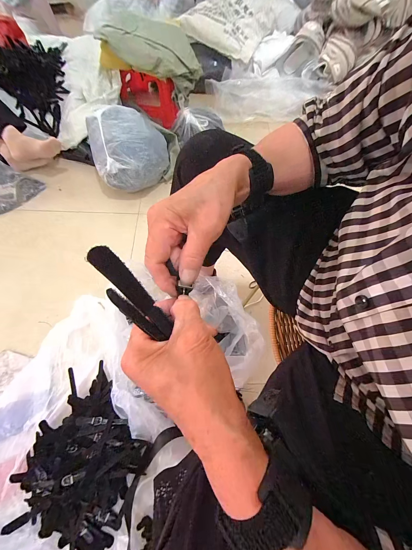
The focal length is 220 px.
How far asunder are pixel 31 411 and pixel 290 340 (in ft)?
2.144

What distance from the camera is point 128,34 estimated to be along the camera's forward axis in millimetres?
860

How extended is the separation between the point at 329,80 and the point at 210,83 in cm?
56.1

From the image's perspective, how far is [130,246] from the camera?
0.809m

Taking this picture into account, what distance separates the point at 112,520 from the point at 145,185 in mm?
972

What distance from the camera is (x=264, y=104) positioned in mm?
1093

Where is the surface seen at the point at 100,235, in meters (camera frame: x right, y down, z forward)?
(-0.399, -0.151, 0.813)

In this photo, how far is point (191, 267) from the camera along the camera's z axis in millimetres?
196

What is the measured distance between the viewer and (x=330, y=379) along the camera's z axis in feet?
0.983

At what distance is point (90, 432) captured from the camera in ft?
1.631

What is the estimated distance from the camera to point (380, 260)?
171mm

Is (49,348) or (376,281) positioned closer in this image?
(376,281)

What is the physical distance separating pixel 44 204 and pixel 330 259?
3.378ft

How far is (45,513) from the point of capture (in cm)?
43.2

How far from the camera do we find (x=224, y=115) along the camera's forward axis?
1119 mm

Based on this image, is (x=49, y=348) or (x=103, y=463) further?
(x=49, y=348)

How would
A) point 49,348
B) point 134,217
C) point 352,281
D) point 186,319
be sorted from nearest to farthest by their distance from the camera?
point 186,319 → point 352,281 → point 49,348 → point 134,217

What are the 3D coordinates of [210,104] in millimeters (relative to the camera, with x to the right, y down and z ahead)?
(24, -854, 1080)

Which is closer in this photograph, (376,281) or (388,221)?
(376,281)

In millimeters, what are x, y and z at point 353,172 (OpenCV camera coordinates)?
(179, -124, 261)

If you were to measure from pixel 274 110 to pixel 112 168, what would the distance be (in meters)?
0.896

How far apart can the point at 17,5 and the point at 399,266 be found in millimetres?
2661

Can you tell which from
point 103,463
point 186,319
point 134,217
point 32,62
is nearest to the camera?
point 186,319
